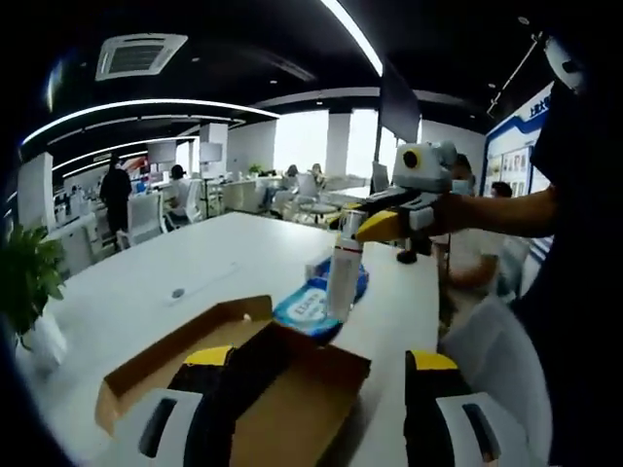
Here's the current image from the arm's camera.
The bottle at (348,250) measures 27 mm across.
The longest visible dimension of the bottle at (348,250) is 118 mm.
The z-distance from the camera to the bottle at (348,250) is 202 mm.
